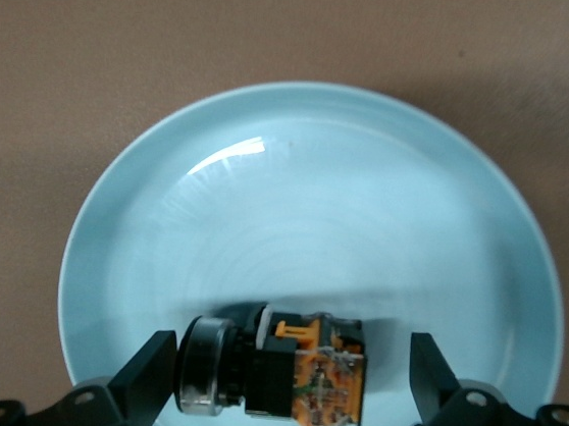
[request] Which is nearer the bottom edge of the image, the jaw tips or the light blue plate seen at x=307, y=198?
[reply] the jaw tips
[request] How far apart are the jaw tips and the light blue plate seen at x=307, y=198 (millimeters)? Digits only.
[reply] 66
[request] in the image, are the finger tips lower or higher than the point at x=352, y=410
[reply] higher
